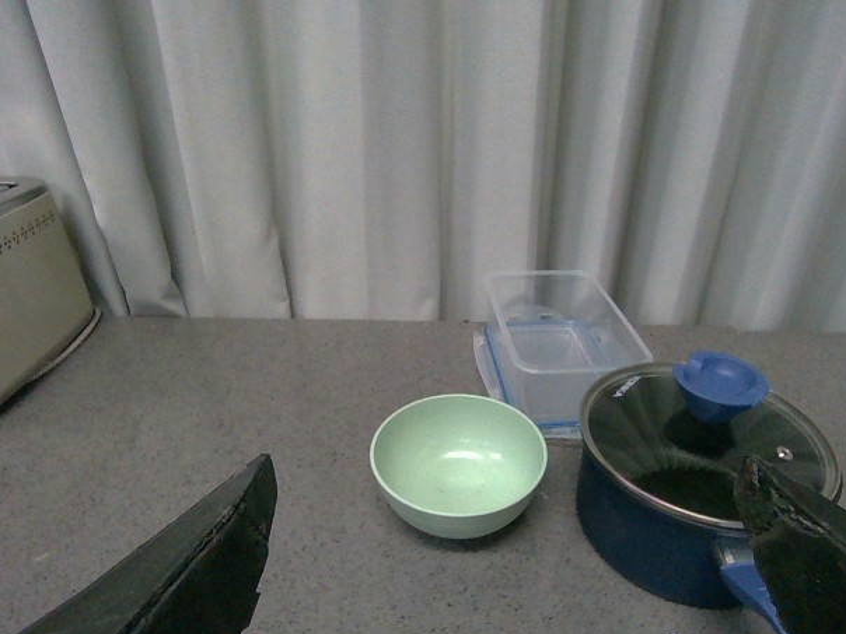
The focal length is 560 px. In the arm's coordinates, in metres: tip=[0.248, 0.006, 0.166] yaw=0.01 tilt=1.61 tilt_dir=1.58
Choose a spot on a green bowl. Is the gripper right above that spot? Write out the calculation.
Green bowl: at (458, 461)
Where the gripper would land: below the image
Offset right in the image ≈ -0.004 m
Offset up in the image ≈ 0.296 m
Image right, in the arm's axes = (cos(yaw), sin(yaw)) = (cos(0.01), sin(0.01)) = (1.000, 0.010)
Image up, in the arm's axes = (-sin(yaw), cos(yaw)) = (-0.010, 1.000)
Move = offset right · image right + offset up · image up = -0.004 · (1.000, 0.010) + 0.296 · (-0.010, 1.000) = (-0.007, 0.296) m
Target = tip + move = (0.248, 0.006) + (-0.007, 0.296) = (0.241, 0.302) m
Length of the move = √((-0.007)² + 0.296²) = 0.296 m
Lined up (within 0.02 m)? 0.296 ≥ 0.02, so no
